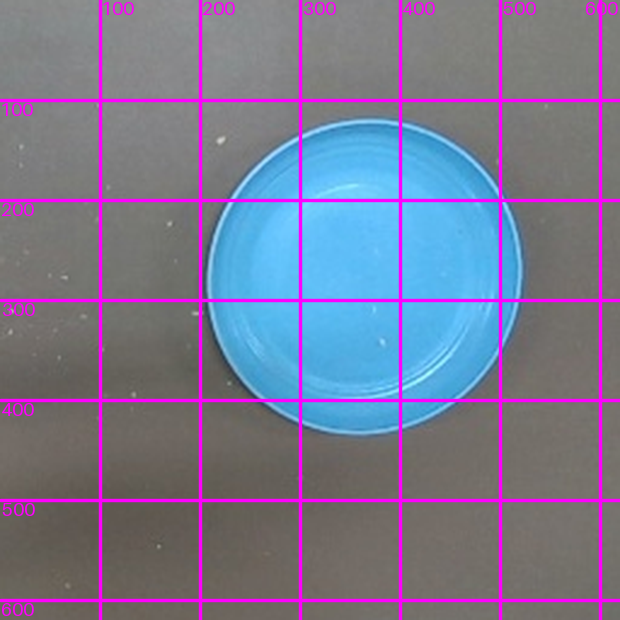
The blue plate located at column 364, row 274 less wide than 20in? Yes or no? Yes
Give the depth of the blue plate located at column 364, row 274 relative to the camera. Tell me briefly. Roughly 23.8in.
